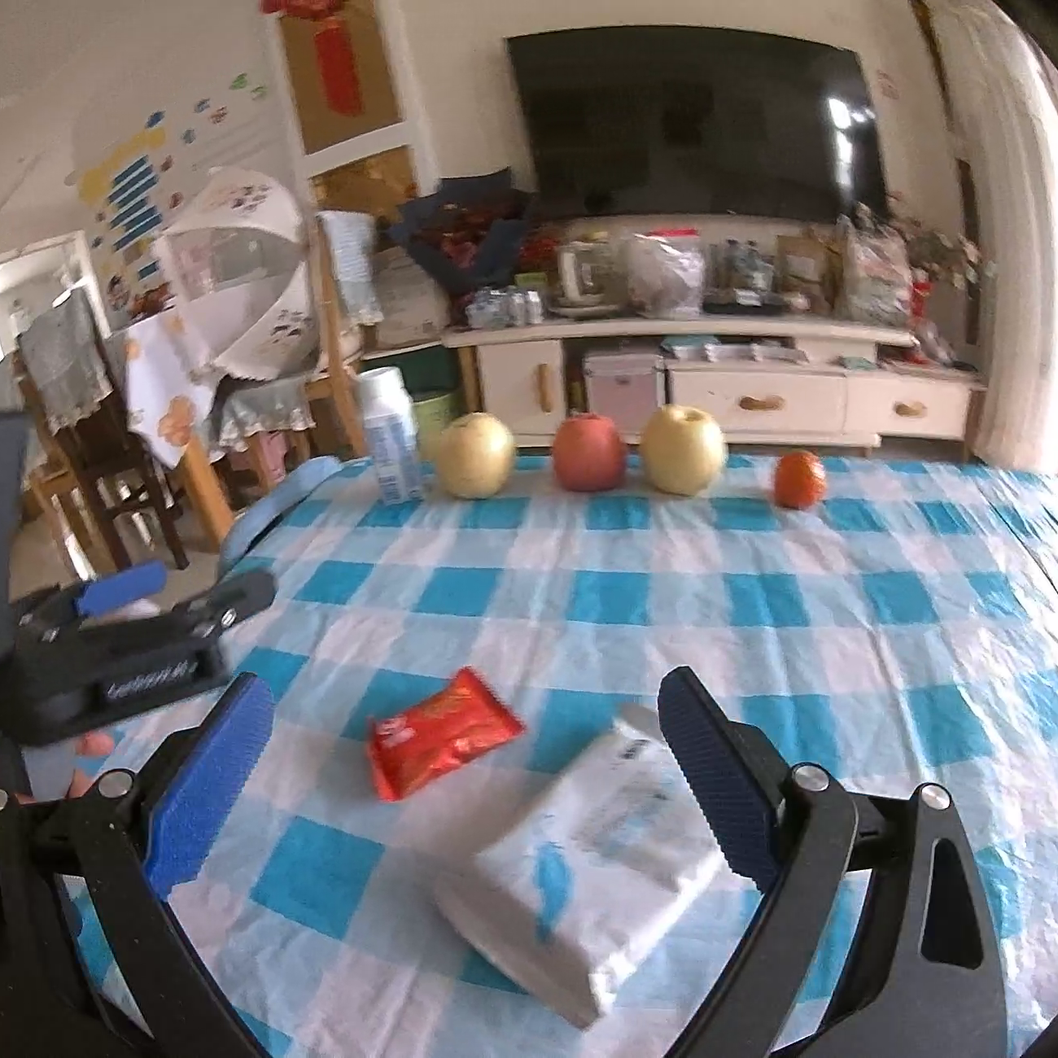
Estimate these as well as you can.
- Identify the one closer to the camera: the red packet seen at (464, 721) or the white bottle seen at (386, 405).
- the red packet
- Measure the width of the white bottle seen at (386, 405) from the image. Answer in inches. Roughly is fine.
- around 2 inches
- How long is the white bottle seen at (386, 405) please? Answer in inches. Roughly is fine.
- around 5 inches
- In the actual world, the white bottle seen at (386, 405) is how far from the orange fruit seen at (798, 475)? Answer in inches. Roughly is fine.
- around 15 inches
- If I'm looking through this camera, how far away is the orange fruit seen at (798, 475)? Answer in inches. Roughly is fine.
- around 14 inches
